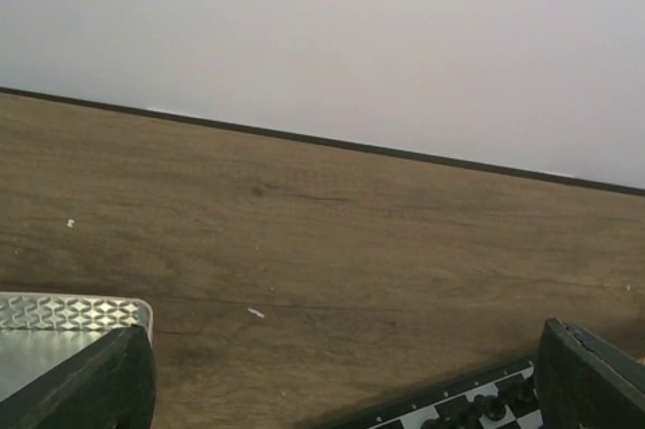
The axial distance from the jaws to the board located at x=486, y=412 is 219 millimeters.
To bring the tool in line with the board, nudge it right.
In gripper coordinates, the vertical delta from the gripper's pointing axis to the board is 277 millimeters down.
